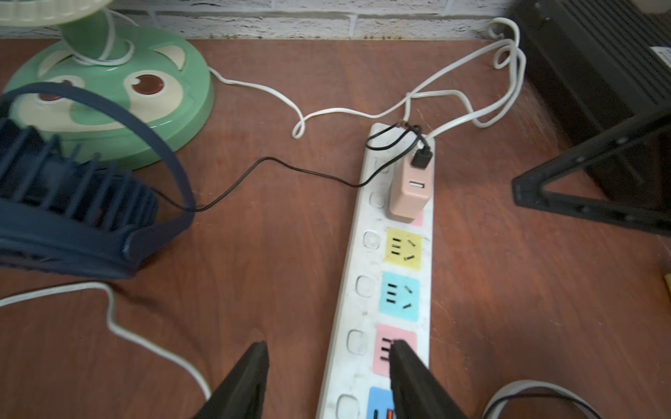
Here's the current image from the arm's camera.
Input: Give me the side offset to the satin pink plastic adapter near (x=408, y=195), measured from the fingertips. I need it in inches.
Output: 2.5 inches to the right
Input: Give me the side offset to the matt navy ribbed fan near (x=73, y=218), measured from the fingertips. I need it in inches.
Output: 6.0 inches to the left
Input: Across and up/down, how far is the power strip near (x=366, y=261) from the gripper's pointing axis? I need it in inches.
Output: 1.2 inches to the right / 1.7 inches down
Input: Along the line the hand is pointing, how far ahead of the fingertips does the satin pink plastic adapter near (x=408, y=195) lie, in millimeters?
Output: 114 millimeters
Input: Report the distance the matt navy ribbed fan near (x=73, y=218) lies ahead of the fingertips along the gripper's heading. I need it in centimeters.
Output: 5.9 centimeters
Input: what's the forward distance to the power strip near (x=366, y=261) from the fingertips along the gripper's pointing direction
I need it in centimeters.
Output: 10.6 centimeters
